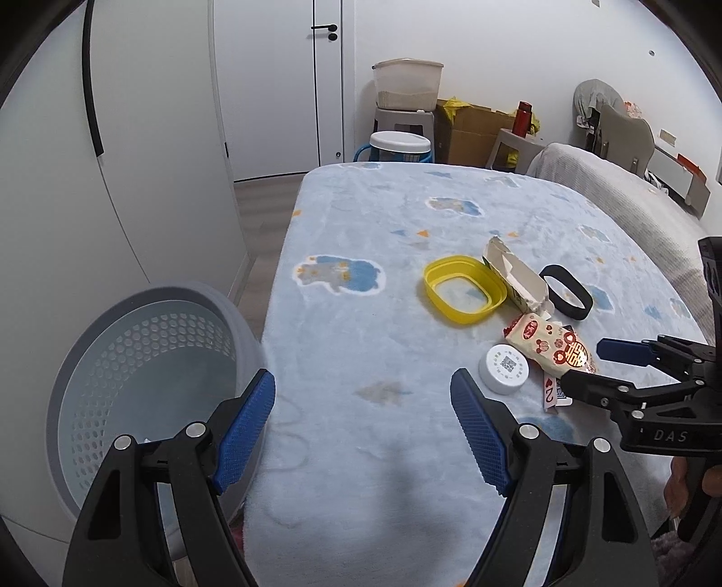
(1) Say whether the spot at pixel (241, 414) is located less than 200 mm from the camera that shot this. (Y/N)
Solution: Y
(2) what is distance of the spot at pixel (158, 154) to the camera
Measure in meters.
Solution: 0.396 m
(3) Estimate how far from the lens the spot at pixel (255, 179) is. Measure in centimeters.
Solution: 169.2 cm
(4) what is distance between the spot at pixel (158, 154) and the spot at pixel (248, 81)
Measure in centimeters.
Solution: 132.1 cm
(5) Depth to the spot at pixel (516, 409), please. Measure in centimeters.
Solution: 17.0 cm
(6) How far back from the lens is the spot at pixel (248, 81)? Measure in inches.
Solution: 45.4 in
